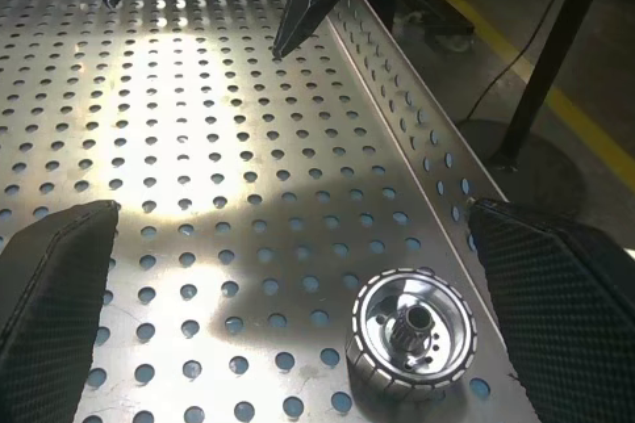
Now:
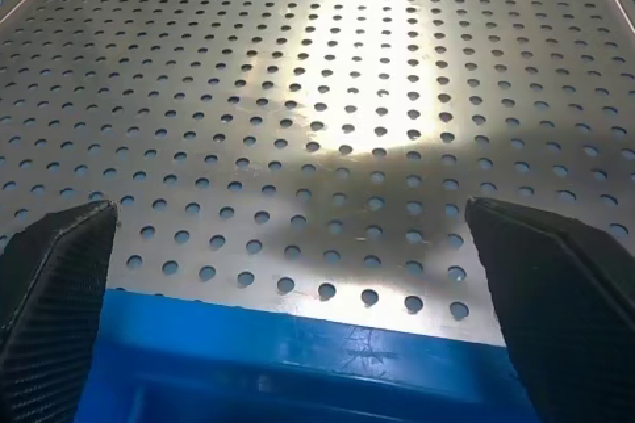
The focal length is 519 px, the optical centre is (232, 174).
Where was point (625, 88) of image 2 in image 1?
[360, 157]
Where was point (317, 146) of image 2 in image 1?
hidden
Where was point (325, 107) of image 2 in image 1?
hidden
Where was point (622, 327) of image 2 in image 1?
on the gripper
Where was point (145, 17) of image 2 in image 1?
out of view
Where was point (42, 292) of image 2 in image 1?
on the gripper
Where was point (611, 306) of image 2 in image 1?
on the gripper
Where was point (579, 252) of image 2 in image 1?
on the gripper
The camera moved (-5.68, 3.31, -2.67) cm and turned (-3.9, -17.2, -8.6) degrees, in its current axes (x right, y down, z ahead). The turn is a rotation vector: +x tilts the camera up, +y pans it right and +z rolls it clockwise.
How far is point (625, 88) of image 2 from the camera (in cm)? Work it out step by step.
In image 1: (360, 157)
Lens distortion: too large to triangulate
Estimated depth ≈ 24.9 cm
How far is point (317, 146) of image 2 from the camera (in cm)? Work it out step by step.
In image 1: hidden, so can't triangulate
Estimated depth ≈ 24.4 cm
